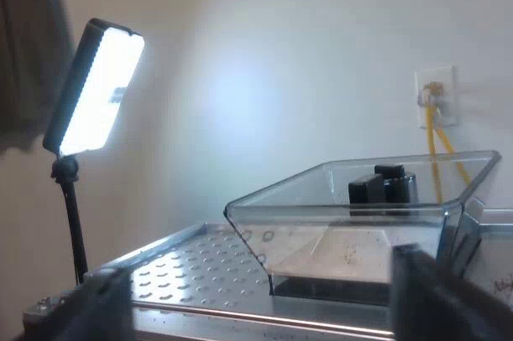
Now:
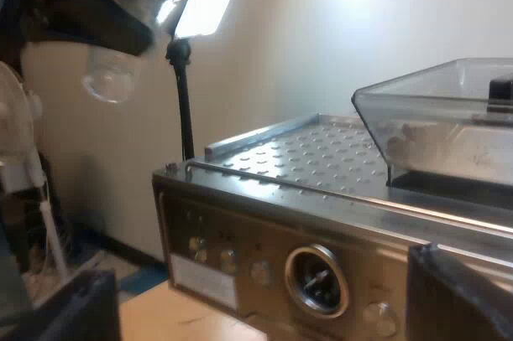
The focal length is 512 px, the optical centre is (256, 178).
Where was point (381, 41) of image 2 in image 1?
[267, 144]
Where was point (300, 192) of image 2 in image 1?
[183, 314]
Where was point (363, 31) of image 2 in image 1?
[249, 136]
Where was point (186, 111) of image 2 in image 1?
[76, 229]
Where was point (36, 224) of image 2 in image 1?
out of view
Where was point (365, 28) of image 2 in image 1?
[250, 133]
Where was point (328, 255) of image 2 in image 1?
out of view
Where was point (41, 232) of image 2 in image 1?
out of view
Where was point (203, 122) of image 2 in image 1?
[99, 237]
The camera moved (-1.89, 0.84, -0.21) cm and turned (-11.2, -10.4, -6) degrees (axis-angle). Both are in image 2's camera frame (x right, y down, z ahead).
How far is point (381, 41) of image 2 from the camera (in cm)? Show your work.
In image 1: (267, 144)
Lens distortion: small
With the camera's turn undone = (267, 144) rotated by (11.2, 10.4, 6) degrees = (373, 45)
Disparity in x = 373 − 381 = -8 px, too small to triangulate
Depth ≈ 116.2 cm
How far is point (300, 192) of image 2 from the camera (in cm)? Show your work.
In image 1: (183, 314)
Lens distortion: small
With the camera's turn undone = (183, 314) rotated by (11.2, 10.4, 6) degrees = (269, 207)
Disparity in x = 269 − 300 = -31 px
Pixels from centre = 269 − 256 = 13 px
Depth = (focal length × move right − pixels from centre × move ahead) / disparity = (512 × (-1.89) − 13 × (-0.21)) / (-31) = (-967.68 − (-2.73)) / (-31) = -964.95 / (-31) = 31.1 cm
